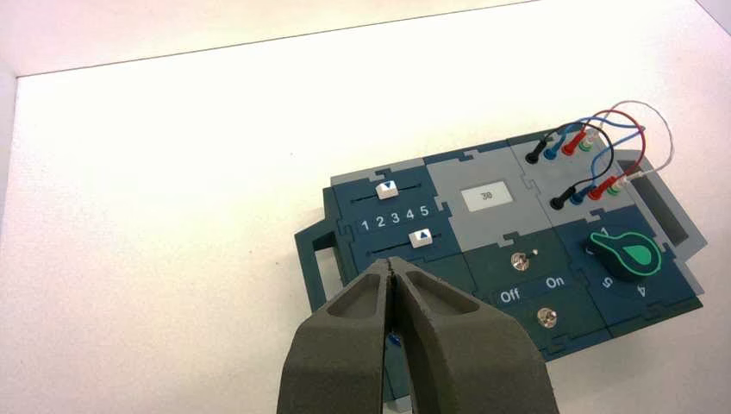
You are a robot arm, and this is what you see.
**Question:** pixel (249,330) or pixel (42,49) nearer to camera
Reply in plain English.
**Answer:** Pixel (249,330) is closer to the camera.

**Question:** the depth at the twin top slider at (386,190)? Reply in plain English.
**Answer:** Roughly 0.358 m from the viewpoint.

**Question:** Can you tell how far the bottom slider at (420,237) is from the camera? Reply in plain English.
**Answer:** Estimated at 0.344 m.

